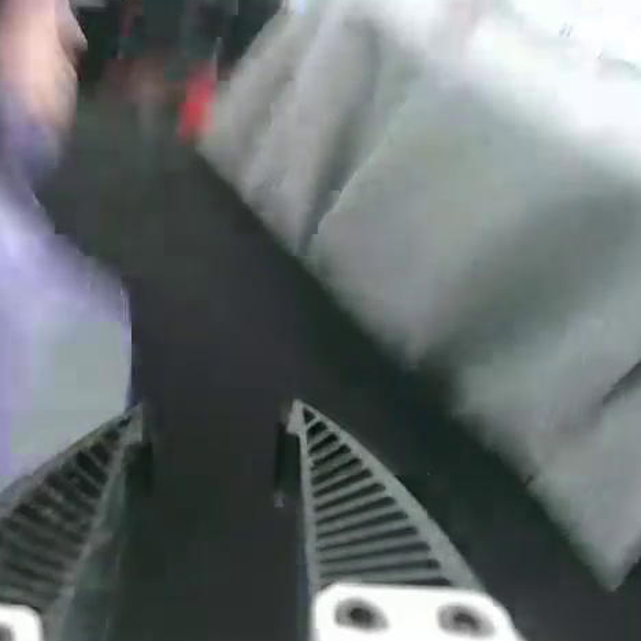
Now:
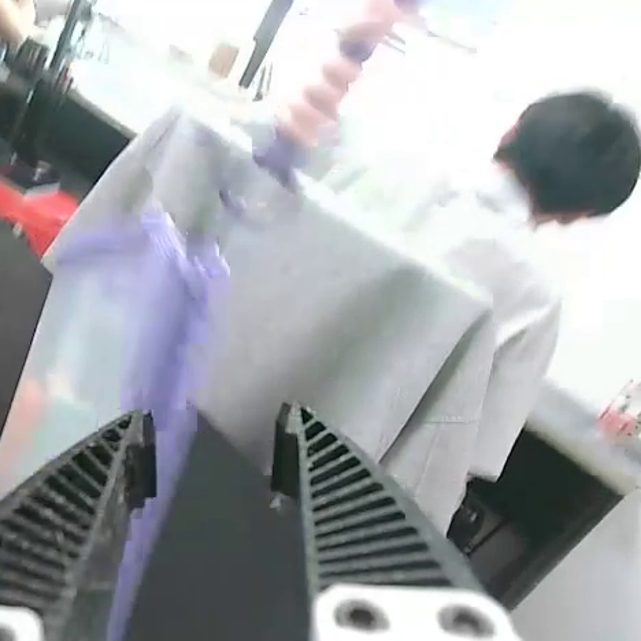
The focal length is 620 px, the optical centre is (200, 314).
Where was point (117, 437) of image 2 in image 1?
on the gripper
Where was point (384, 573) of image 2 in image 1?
on the gripper
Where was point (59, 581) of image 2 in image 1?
on the gripper
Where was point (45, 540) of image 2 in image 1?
on the gripper
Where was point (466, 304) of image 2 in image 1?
out of view
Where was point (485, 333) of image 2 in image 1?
out of view
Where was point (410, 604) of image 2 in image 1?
on the gripper
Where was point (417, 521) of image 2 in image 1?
on the gripper
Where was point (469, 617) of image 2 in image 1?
on the gripper
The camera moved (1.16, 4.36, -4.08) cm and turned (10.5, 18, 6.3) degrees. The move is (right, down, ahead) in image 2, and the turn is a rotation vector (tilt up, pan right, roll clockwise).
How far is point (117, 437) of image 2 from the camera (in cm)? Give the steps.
Match in image 1: it moves with the camera, so can't triangulate
Estimated depth ≈ 12.1 cm
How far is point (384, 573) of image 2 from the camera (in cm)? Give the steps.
Match in image 1: it moves with the camera, so can't triangulate
Estimated depth ≈ 8.6 cm
